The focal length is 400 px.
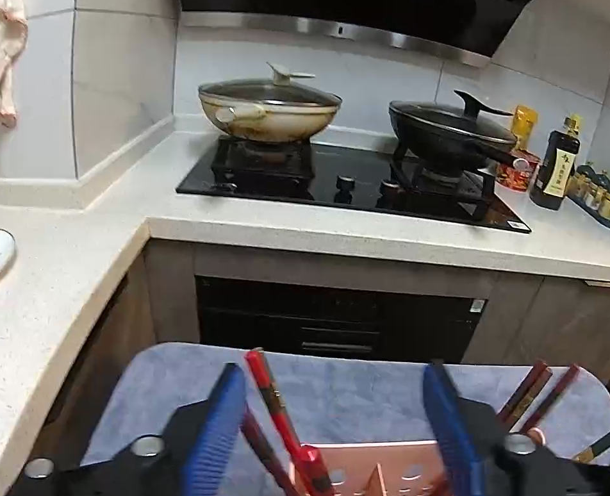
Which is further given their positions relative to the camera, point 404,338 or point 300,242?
point 404,338

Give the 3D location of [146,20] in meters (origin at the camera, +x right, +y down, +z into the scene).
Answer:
(-0.379, -0.533, 0.761)

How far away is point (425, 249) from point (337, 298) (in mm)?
190

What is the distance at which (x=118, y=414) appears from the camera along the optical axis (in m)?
0.380

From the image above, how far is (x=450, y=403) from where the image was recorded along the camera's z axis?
0.310ft

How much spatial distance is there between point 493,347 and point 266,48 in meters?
0.999

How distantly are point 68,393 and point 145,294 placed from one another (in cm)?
32.4

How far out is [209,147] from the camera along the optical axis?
0.996 meters

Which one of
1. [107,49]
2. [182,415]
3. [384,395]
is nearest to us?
[182,415]

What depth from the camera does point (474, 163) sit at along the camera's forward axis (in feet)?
2.694

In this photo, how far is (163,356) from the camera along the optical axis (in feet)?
1.541

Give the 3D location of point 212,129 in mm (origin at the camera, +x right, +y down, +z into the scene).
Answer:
(-285, -362, 1144)

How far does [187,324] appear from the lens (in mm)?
778

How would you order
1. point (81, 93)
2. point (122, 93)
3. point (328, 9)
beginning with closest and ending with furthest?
point (81, 93) < point (122, 93) < point (328, 9)

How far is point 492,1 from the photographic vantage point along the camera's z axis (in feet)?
2.613

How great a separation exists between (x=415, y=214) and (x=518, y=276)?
0.253m

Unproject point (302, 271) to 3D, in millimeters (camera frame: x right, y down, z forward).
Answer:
(-5, 42, 711)

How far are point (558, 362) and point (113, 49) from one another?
1.291 m

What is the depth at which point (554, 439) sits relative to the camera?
374 millimetres

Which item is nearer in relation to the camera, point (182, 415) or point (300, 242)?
point (182, 415)

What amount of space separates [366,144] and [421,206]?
0.420 metres

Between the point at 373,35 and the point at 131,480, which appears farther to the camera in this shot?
the point at 373,35

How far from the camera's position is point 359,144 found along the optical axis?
3.784 feet
